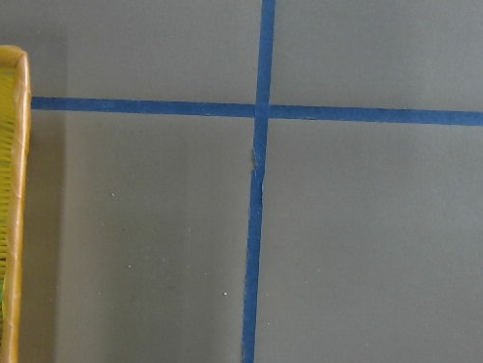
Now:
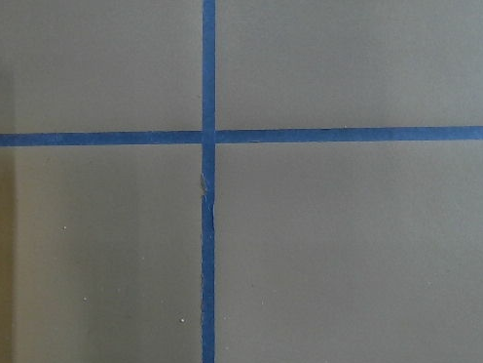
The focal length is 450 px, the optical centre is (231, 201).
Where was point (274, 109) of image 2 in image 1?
[330, 86]
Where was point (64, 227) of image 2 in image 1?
[112, 195]
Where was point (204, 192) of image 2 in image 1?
[253, 167]
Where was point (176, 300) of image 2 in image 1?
[220, 273]
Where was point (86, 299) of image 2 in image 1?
[130, 266]
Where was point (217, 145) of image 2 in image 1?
[270, 120]
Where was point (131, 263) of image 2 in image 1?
[177, 234]
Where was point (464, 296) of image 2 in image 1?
out of view
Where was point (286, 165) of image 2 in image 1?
[340, 144]
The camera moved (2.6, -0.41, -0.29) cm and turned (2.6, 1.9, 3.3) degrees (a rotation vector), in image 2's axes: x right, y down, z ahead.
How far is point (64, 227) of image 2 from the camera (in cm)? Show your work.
Same point in image 1: (112, 195)
Lens distortion: small
With the camera's turn undone = (112, 195) rotated by (-2.6, -1.9, -3.3) degrees = (96, 223)
Parallax in x = 96 - 64 = 32 px
Pixels from centre = 96 - 231 = -135 px
Depth = (focal length × move right - pixels from centre × move ahead) / parallax = (450 × 2.6 - (-135) × (-0.29)) / 32 = (1170 - 39.15) / 32 = 1130.85 / 32 = 35.3 cm
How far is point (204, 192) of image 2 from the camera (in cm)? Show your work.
Same point in image 1: (253, 167)
Lens distortion: small
With the camera's turn undone = (253, 167) rotated by (-2.6, -1.9, -3.3) degrees = (237, 187)
Parallax in x = 237 - 204 = 33 px
Pixels from centre = 237 - 231 = 6 px
Depth = (focal length × move right - pixels from centre × move ahead) / parallax = (450 × 2.6 - 6 × (-0.29)) / 33 = (1170 - (-1.74)) / 33 = 1171.74 / 33 = 35.5 cm
